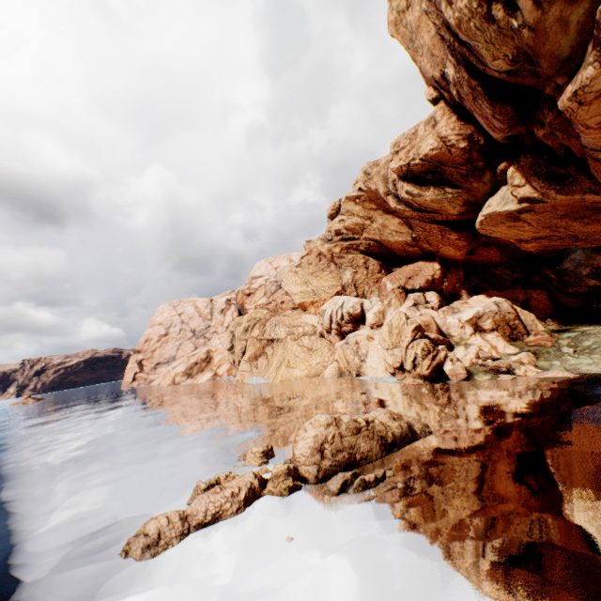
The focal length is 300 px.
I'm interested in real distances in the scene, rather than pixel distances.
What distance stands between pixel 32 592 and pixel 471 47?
116ft

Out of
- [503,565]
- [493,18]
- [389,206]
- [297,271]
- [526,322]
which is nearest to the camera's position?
[503,565]

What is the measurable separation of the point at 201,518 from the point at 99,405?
5876cm

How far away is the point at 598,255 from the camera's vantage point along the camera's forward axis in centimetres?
5134

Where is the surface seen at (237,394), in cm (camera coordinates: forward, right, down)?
(4550, -960, 1429)

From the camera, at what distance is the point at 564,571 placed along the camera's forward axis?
26.2ft

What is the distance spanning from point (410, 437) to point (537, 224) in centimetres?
2818

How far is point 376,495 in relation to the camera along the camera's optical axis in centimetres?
1288

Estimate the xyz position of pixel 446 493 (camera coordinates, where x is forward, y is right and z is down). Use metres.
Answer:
(12.29, 5.97, 7.89)

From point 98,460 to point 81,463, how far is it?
132 cm

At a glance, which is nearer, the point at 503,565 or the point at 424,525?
the point at 503,565

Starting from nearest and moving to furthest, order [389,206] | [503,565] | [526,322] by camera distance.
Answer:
[503,565] → [526,322] → [389,206]

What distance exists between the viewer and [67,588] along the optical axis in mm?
10148

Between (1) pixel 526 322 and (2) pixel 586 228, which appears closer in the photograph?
(2) pixel 586 228

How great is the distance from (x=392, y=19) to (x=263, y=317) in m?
53.5

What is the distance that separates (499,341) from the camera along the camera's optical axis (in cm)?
3591

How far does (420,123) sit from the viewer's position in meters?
37.4

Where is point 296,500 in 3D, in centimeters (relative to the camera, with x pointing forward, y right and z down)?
(1336, -19, 891)

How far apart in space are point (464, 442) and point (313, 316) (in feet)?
163

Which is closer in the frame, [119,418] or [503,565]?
[503,565]

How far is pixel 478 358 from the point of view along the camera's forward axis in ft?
113

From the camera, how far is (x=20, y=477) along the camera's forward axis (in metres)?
22.4

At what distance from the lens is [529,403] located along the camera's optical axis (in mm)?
21625
